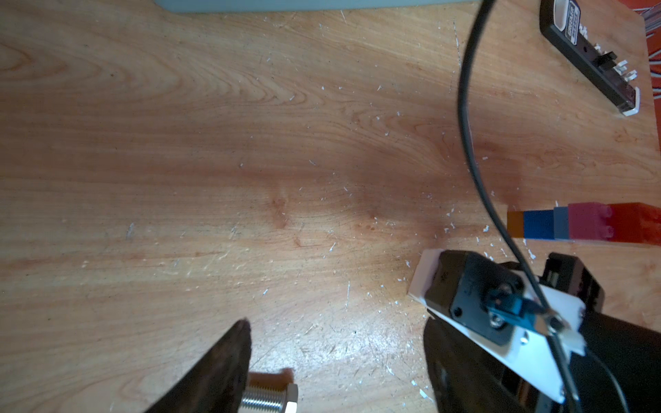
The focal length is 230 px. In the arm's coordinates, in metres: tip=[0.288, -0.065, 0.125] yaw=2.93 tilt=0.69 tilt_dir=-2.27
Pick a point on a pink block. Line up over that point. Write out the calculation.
Pink block: pixel (588, 214)
Spot straight below the gripper: (287, 279)
Error right in the image ≈ 0.253 m
Error up in the image ≈ 0.051 m
Image right, in the arm's axes = (cos(yaw), sin(yaw)) = (cos(2.93), sin(2.93)) = (-0.978, 0.210)
Image up, in the arm's axes = (-sin(yaw), cos(yaw)) = (-0.210, -0.978)
Move = error right · image right + error up · image up = 0.253 · (-0.978, 0.210) + 0.051 · (-0.210, -0.978) = (-0.258, 0.003) m
New position = tip + move = (0.288, -0.065) + (-0.258, 0.003) = (0.030, -0.062) m
Distance to move = √((-0.258)² + 0.003²) = 0.258 m
Lined up to begin with (within 0.02 m)? 0.258 ≥ 0.02, so no
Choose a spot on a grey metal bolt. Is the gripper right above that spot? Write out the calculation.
Grey metal bolt: pixel (258, 396)
Spot straight below the gripper: (287, 279)
Error right in the image ≈ -0.022 m
Error up in the image ≈ -0.076 m
Image right, in the arm's axes = (cos(yaw), sin(yaw)) = (cos(2.93), sin(2.93)) = (-0.978, 0.210)
Image up, in the arm's axes = (-sin(yaw), cos(yaw)) = (-0.210, -0.978)
Move = error right · image right + error up · image up = -0.022 · (-0.978, 0.210) + (-0.076) · (-0.210, -0.978) = (0.037, 0.070) m
New position = tip + move = (0.288, -0.065) + (0.037, 0.070) = (0.325, 0.005) m
Distance to move = √(0.037² + 0.070²) = 0.079 m
Lined up (within 0.02 m)? 0.079 ≥ 0.02, so no
